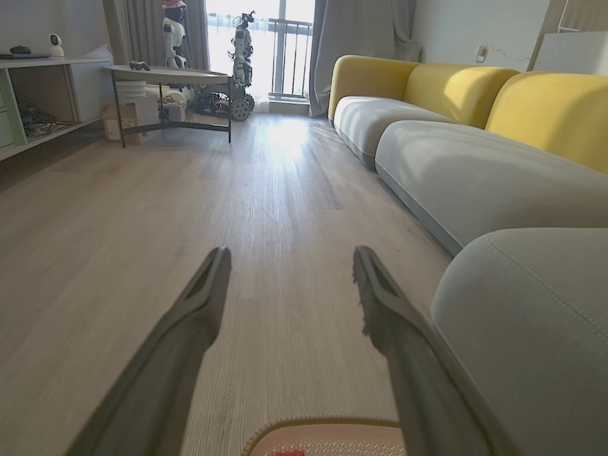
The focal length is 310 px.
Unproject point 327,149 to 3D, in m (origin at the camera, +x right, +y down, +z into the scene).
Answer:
(0.173, -0.601, 2.358)

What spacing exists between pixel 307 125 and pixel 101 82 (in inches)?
71.32

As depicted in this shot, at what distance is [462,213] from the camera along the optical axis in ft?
3.294

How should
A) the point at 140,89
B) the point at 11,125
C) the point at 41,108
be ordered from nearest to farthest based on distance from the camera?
the point at 11,125 → the point at 41,108 → the point at 140,89

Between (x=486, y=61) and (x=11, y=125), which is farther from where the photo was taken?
(x=486, y=61)

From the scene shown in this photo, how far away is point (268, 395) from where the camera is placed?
62.2 cm

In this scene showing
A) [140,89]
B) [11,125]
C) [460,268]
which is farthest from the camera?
[140,89]

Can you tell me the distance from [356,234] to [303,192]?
438mm

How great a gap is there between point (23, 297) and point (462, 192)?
4.256 ft

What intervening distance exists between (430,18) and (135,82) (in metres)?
2.778

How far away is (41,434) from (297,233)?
2.859ft

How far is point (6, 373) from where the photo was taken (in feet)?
1.971

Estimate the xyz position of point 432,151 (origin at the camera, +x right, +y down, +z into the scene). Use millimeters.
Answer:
(510, -306, 1229)

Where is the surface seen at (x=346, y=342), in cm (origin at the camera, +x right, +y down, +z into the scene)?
(10.0, 27.5, 75.3)

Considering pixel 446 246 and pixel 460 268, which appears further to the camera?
pixel 446 246

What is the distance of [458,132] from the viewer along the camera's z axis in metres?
1.393

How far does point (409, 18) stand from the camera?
10.638 feet

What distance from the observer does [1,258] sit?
91.3 centimetres

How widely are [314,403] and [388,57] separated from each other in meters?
3.627

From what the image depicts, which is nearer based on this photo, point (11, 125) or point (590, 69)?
point (11, 125)

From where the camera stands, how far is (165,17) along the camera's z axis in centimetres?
282.0

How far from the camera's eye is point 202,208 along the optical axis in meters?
1.319

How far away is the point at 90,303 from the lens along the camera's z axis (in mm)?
791
